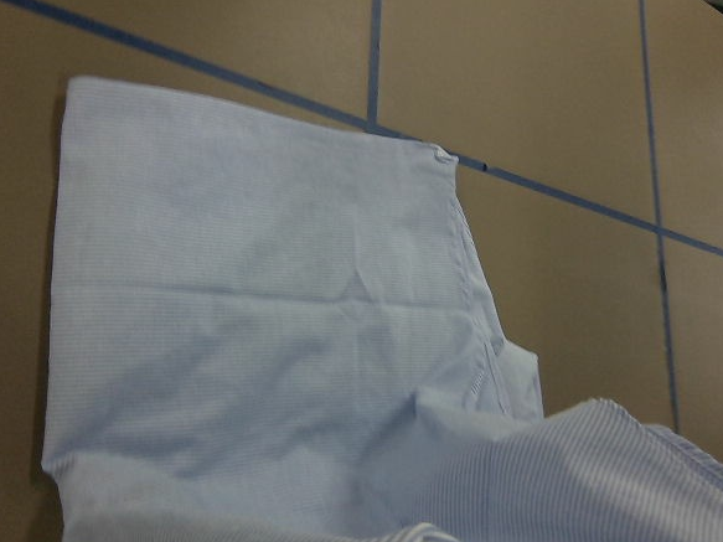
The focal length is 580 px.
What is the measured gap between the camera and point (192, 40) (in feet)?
1.419

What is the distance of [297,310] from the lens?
42.4 centimetres

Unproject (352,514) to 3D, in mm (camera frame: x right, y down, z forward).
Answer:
(-6, 175, 413)

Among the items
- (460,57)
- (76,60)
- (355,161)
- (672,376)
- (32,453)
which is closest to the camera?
(32,453)

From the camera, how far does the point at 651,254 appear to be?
0.660 meters

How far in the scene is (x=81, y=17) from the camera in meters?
0.395

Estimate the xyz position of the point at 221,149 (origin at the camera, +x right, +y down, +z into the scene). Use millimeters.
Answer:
(-101, -88, 419)

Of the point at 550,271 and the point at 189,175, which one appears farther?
the point at 550,271

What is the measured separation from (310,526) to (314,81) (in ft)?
1.123

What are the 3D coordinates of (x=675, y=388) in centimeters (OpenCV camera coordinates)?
(34.8, 13.1, 63.0)

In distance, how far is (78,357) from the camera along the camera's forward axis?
34.9 centimetres

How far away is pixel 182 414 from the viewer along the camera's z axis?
0.371 metres

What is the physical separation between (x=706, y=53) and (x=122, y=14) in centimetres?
79.9

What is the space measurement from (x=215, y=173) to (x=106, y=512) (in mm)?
228

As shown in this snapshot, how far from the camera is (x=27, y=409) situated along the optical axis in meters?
0.332

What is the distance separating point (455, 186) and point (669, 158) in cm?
36.2

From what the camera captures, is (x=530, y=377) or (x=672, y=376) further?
(x=672, y=376)

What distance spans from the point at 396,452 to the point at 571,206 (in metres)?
0.333

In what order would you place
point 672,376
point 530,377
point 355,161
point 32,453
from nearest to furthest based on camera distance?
point 32,453, point 355,161, point 530,377, point 672,376

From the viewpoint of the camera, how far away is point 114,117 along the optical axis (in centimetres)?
38.7

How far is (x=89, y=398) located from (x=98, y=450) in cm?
3.1

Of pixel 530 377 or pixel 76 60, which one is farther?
pixel 530 377

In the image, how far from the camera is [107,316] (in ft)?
1.184
